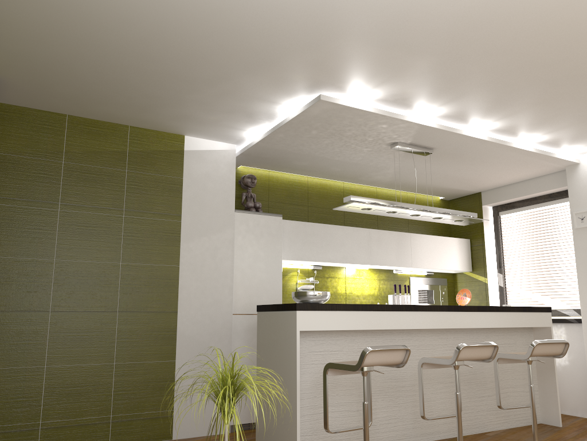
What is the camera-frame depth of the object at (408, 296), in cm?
637.3
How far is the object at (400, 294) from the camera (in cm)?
630.3
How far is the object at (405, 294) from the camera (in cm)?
634.8
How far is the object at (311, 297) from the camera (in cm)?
411.7
